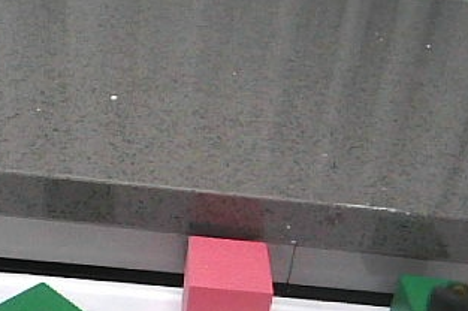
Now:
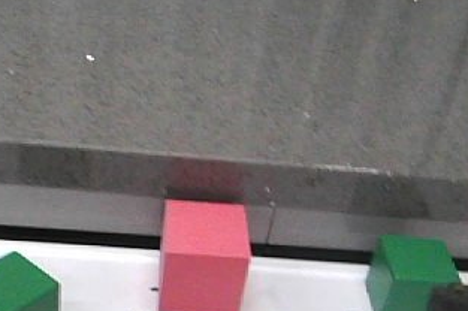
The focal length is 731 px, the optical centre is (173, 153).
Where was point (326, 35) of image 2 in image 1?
[343, 79]
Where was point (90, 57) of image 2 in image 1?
[113, 97]
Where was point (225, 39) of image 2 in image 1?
[244, 82]
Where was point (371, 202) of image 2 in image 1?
[391, 241]
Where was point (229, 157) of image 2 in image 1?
[252, 195]
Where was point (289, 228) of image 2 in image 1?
[309, 265]
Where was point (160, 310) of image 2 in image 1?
out of view
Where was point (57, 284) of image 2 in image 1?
out of view
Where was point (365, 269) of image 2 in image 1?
out of view
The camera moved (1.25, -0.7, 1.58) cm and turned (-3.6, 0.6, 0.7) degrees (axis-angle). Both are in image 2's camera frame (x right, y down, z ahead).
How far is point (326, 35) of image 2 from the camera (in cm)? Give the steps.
Same point in image 1: (343, 79)
Lens distortion: small
Corrected for the turn = (343, 79) rotated by (3.6, -0.6, -0.7) degrees = (335, 30)
Disparity in x = 335 − 326 = 9 px, too small to triangulate
Depth ≈ 75.0 cm
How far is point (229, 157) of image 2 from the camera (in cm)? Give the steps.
Same point in image 1: (252, 195)
Lens distortion: small
Corrected for the turn = (252, 195) rotated by (3.6, -0.6, -0.7) degrees = (244, 148)
Disparity in x = 244 − 229 = 15 px
Pixels from centre = 244 − 173 = 71 px
Depth = (focal length × move right − pixels from centre × move ahead) ÷ disparity = (731 × 1.25 − 71 × 1.58) ÷ 15 = (913.75 − 112.18) ÷ 15 = 801.57 ÷ 15 = 53.4 cm
